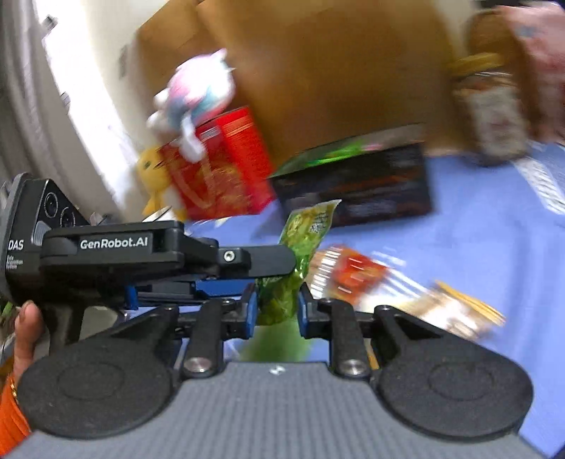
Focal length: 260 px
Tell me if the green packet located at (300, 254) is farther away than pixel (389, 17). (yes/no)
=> No.
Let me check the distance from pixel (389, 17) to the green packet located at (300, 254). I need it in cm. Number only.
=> 42.3
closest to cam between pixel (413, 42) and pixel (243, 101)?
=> pixel (413, 42)
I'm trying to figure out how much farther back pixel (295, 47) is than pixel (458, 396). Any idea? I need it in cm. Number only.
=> 36.7
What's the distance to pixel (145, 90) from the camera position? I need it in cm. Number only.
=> 61.1
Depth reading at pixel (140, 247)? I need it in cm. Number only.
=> 8.6
